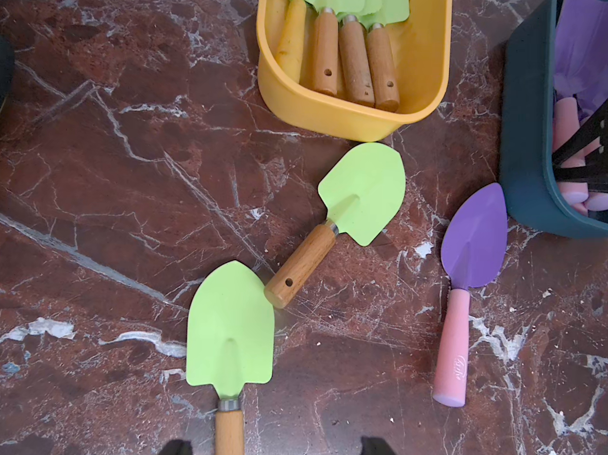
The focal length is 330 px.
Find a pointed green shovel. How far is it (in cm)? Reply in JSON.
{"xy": [362, 186], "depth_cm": 31.7}
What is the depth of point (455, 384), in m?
0.279
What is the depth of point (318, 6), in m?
0.309
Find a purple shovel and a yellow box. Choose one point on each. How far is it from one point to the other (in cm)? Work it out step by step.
Purple shovel: pixel (476, 235), depth: about 33.6 cm
Yellow box: pixel (420, 37), depth: about 30.8 cm
Gap across the image: about 18.6 cm
Depth gap = 33.6 - 30.8 = 2.8 cm
Straight-line distance = sqrt(gap across the image^2 + depth gap^2) = sqrt(18.6^2 + 2.8^2) = 18.8 cm
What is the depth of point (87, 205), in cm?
26.3
